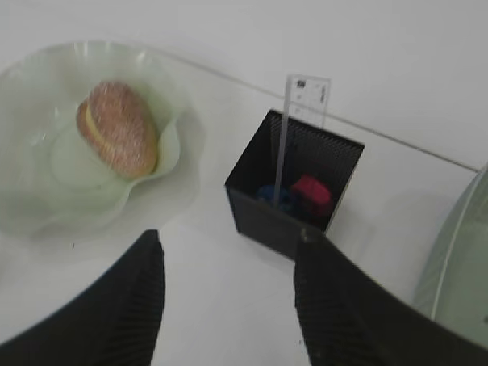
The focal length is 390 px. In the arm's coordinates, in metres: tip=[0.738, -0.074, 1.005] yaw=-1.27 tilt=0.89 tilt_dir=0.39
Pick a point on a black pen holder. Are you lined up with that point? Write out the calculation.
Black pen holder: pixel (250, 197)
Where the gripper would land if it went straight down: (254, 311)
Offset right in the picture ≈ 0.003 m
Offset up in the picture ≈ 0.061 m
Picture right, in the arm's axes = (cos(yaw), sin(yaw)) = (cos(-1.27), sin(-1.27)) = (0.296, -0.955)
Picture up, in the arm's axes = (-sin(yaw), cos(yaw)) = (0.955, 0.296)
Move = offset right × picture right + offset up × picture up = 0.003 × (0.296, -0.955) + 0.061 × (0.955, 0.296) = (0.059, 0.015) m
Goal = tip + move = (0.738, -0.074) + (0.059, 0.015) = (0.797, -0.059) m
Distance to move = √(0.059² + 0.015²) = 0.061 m
Lined up (within 0.02 m)? 0.061 ≥ 0.02, so no
